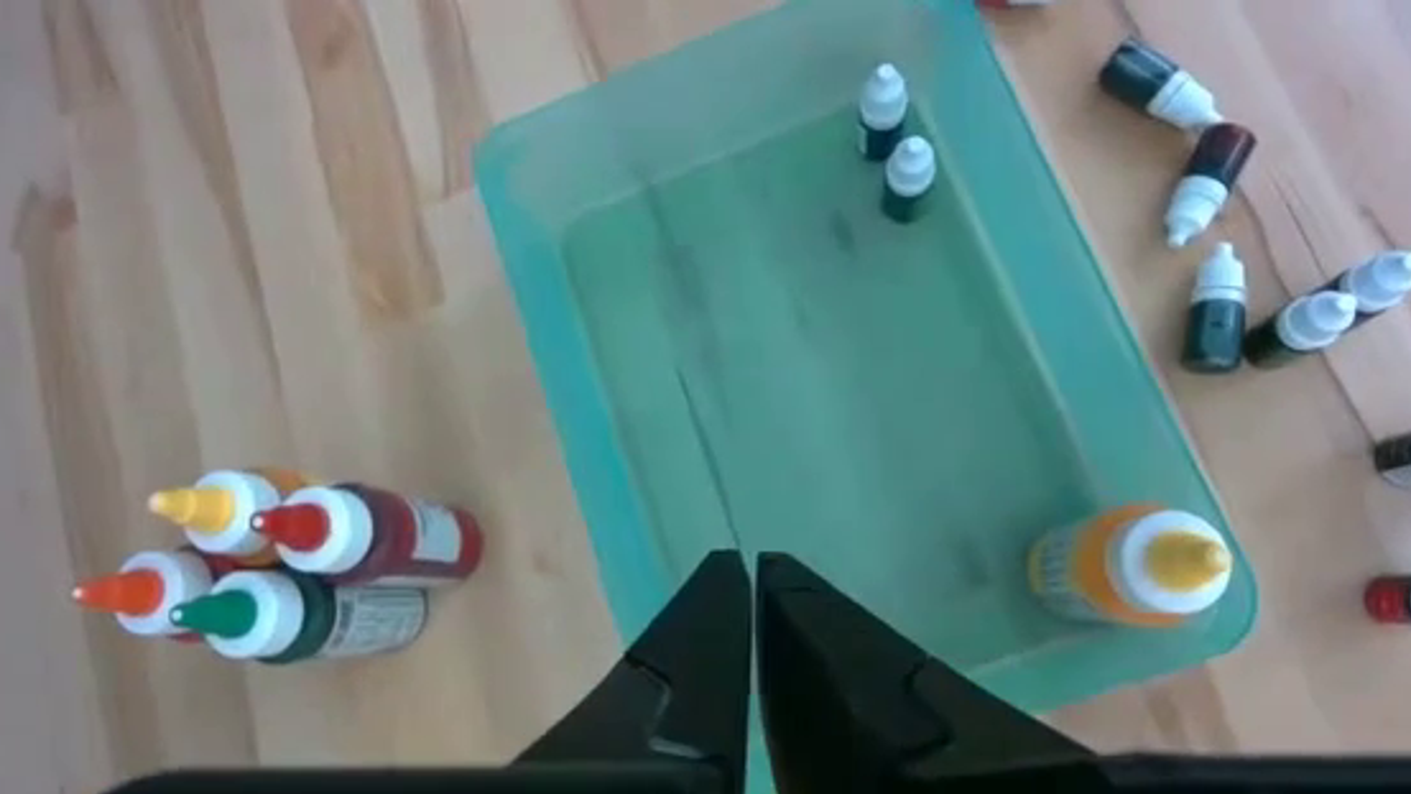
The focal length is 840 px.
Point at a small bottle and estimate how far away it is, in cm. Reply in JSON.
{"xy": [1226, 144], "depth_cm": 30.8}
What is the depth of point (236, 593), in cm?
25.8
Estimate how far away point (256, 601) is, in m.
0.26
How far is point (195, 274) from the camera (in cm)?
40.1
